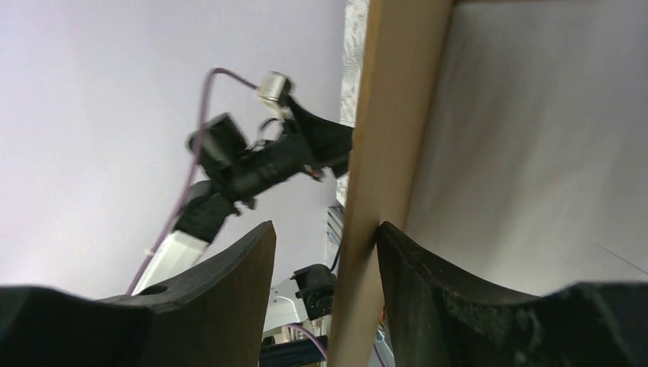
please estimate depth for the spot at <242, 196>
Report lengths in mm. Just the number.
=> 457
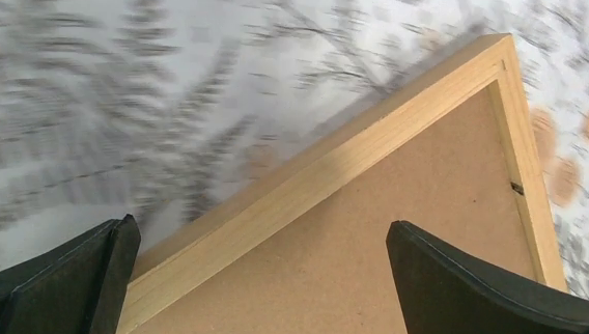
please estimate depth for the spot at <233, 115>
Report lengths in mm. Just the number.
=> 161
